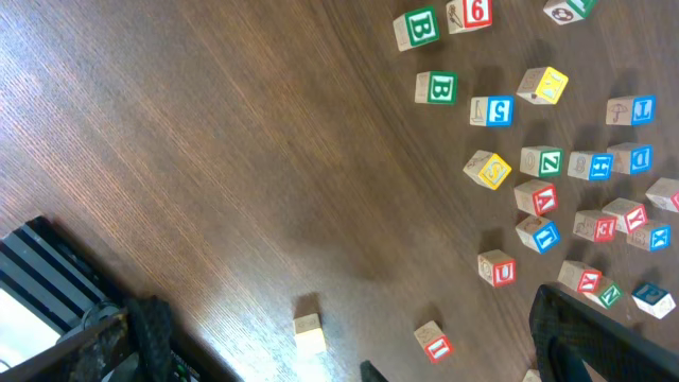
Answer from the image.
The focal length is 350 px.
Estimate how far from the lens the cube seen at (416, 25) is. (Unit: meters) Digits only.
0.319
Tell the distance of the fingers tips to the block seen at (543, 83). (Unit: meters) Digits only.
0.371
how much to move the arm left or right and up or down so it lines up with the cube seen at (416, 25)
(Unit: meters) Digits only. Use signs: + is right and down.
0.071, -0.071
